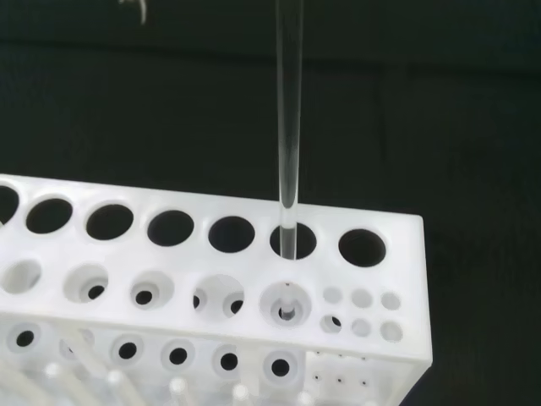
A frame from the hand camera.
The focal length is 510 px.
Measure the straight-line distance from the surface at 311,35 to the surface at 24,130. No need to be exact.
A straight line from the surface at 311,35 to the surface at 24,130 would be 25 cm long.
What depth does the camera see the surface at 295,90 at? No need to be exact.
The distance from the camera to the surface at 295,90 is 18 cm.
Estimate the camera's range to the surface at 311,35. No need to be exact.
The estimated depth of the surface at 311,35 from the camera is 46 cm.
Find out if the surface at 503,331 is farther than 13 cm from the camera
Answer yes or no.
yes
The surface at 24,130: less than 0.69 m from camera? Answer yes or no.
yes
